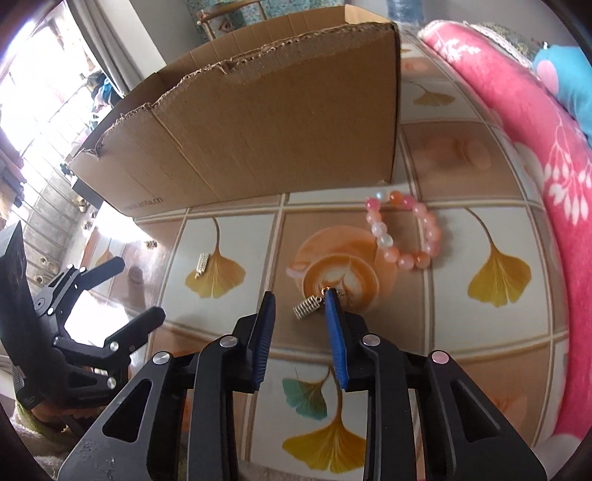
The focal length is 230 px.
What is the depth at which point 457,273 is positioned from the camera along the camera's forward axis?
0.118 meters

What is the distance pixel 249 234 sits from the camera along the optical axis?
0.159m

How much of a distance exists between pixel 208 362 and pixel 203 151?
0.126m

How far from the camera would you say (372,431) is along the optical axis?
0.150 feet

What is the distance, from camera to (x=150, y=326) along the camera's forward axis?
0.121 metres

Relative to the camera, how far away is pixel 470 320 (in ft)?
0.337

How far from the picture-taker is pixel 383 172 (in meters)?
0.146

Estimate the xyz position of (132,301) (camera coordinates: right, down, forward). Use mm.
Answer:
(-154, 53, 160)

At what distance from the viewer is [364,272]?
139 mm

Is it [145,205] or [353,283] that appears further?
[145,205]

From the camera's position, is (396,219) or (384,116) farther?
(396,219)

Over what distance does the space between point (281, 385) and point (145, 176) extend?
18.7 centimetres

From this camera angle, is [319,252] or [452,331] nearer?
[452,331]

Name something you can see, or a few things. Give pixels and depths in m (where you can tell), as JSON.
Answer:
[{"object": "pink blanket", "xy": [537, 129]}, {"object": "pink bead bracelet", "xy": [381, 232]}, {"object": "small silver coil earring", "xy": [307, 306], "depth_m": 0.132}]

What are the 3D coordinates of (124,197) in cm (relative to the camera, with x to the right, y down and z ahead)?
(-18.3, -4.7, 18.0)

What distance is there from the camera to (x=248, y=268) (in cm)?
14.6

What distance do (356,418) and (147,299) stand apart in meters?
0.179

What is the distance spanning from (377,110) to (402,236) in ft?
0.270
